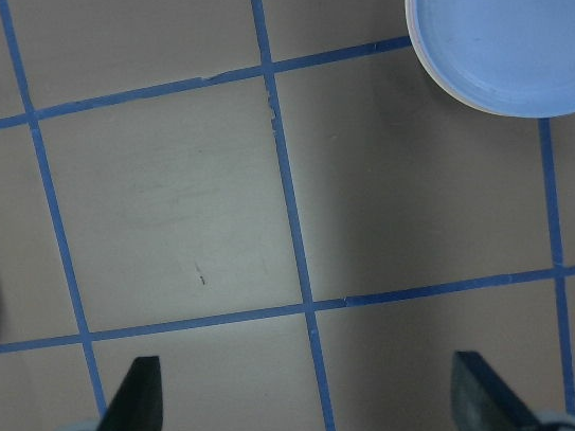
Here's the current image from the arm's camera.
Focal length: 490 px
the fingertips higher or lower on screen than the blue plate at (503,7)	lower
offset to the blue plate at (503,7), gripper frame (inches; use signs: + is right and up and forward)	7.6, 7.3, 11.4
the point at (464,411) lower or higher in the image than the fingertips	lower
